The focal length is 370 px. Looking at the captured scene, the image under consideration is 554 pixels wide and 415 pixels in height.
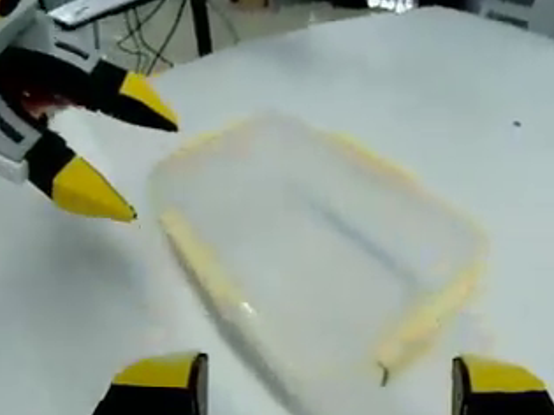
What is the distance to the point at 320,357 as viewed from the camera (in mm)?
189

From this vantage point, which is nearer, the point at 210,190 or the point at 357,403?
the point at 357,403

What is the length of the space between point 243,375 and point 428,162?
0.783 ft

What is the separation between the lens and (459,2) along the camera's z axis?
3522 mm

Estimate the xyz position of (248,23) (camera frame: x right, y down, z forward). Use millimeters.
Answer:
(-363, -2068, 3866)

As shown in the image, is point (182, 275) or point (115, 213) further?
point (182, 275)

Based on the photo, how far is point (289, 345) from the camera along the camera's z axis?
19.7 centimetres

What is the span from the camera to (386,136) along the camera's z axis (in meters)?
0.352

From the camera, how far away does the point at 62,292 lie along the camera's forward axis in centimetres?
24.0

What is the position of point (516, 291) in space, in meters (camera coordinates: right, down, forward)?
(0.150, 0.055, 0.199)

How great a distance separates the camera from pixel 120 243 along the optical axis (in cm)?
27.5

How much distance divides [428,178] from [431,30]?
0.555 metres

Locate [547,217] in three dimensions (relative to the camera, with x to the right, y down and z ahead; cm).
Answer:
(21.5, 1.0, 24.2)

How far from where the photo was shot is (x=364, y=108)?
0.405m

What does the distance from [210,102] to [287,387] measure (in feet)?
1.207

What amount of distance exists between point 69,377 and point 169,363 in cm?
14.5

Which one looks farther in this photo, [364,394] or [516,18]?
[516,18]

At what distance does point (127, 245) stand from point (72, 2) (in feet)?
2.359

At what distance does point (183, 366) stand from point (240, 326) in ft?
0.377

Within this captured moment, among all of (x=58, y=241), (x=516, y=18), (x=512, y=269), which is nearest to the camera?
(x=512, y=269)

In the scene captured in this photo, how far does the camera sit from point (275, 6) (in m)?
4.551

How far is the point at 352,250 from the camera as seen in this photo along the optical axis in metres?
0.246

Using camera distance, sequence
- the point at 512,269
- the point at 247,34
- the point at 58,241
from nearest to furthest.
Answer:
1. the point at 512,269
2. the point at 58,241
3. the point at 247,34
